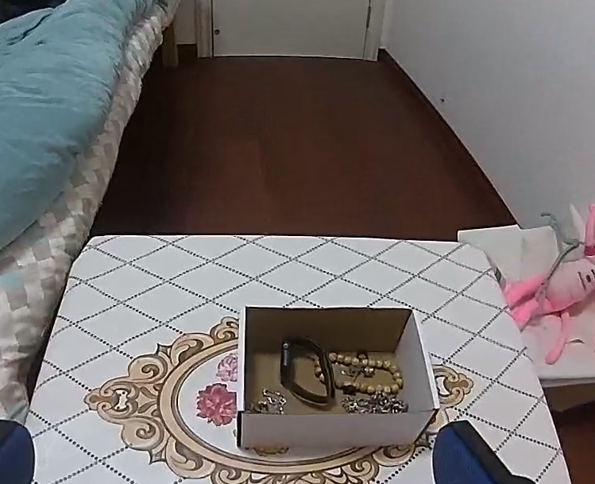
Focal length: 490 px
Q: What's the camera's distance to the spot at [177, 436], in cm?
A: 42
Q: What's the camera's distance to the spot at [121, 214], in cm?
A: 133
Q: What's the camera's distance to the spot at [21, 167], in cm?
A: 54
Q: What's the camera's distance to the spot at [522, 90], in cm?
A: 126
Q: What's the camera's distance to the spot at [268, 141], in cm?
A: 170
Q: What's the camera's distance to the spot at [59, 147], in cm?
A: 61
